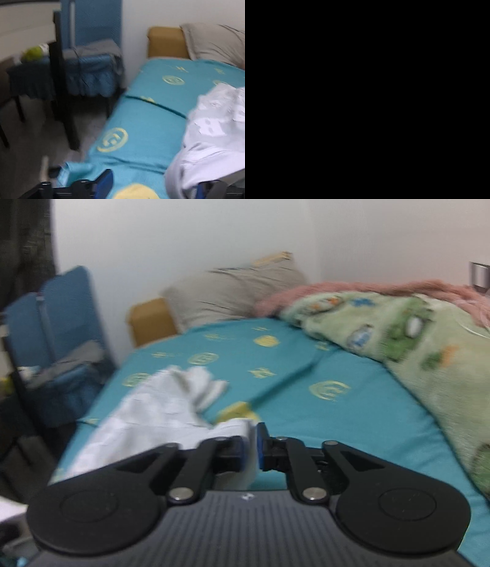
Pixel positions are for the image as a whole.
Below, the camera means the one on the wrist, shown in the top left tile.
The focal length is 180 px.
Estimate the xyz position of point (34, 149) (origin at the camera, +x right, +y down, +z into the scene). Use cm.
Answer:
(-52.8, 26.8, 91.8)

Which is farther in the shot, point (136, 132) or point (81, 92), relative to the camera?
point (81, 92)

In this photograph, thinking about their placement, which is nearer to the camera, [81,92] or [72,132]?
[72,132]

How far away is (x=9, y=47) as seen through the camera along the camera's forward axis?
0.417 metres

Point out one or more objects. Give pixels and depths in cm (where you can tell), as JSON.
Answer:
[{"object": "white garment", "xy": [225, 131]}, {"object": "teal bed sheet", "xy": [147, 136], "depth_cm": 35.6}, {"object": "grey pillow", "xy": [229, 44], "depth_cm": 87.2}, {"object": "dark table leg", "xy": [64, 97], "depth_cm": 76.2}]

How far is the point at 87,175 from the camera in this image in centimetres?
26.7

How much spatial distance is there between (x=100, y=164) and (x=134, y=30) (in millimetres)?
1113

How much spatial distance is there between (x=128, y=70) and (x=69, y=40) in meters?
0.525

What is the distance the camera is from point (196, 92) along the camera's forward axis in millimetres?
540

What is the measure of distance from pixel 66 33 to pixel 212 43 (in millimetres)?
1019

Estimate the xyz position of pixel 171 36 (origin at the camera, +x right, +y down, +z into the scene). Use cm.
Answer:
(29.0, -40.7, 103.5)

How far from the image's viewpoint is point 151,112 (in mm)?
441

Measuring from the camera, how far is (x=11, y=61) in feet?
3.767

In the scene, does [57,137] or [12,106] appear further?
[12,106]

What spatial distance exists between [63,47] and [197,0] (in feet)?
3.327

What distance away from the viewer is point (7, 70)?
40.09 inches

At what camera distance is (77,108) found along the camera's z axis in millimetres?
1271

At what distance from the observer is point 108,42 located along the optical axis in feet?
3.832
